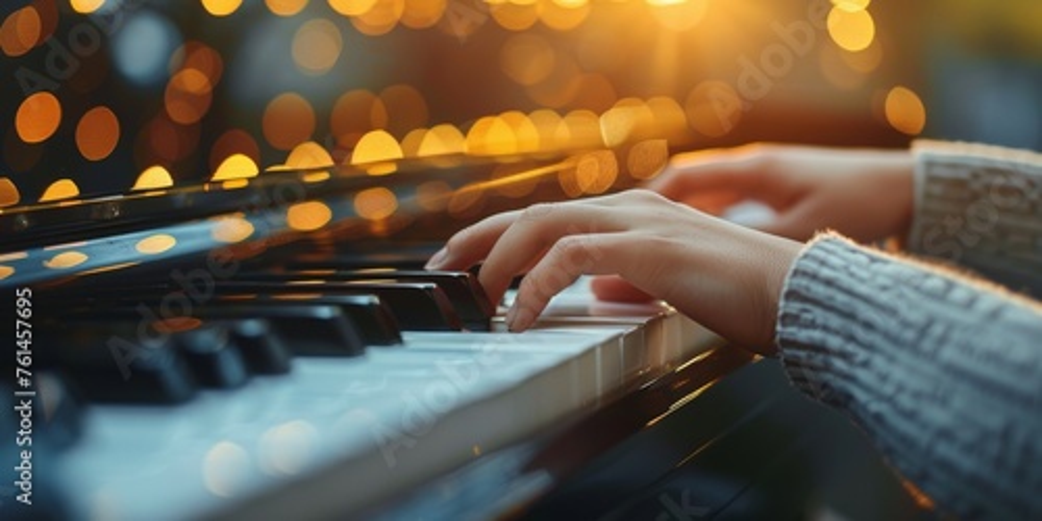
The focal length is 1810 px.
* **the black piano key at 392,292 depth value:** 61.6 cm
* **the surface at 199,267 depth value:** 63.7 cm
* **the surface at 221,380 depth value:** 51.6 cm
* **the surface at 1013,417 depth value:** 53.1 cm
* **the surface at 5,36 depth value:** 62.2 cm
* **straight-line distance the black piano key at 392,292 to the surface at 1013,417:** 21.0 cm
